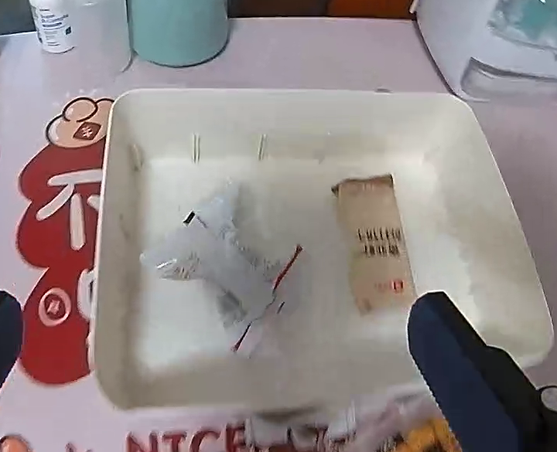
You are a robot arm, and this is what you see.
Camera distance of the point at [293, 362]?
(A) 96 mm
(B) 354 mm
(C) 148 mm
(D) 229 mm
B
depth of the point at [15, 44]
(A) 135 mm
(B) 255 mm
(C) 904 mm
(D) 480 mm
D
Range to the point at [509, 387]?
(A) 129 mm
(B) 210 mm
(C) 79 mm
C
